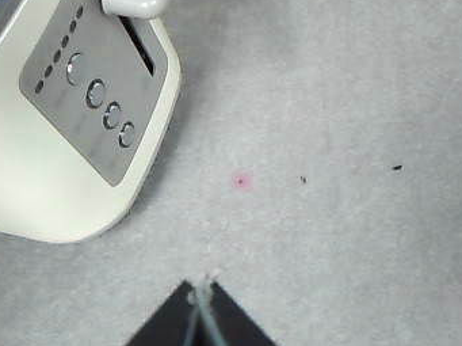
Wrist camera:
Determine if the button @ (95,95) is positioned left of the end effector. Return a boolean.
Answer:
True
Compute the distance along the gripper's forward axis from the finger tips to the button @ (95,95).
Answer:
16.1 cm
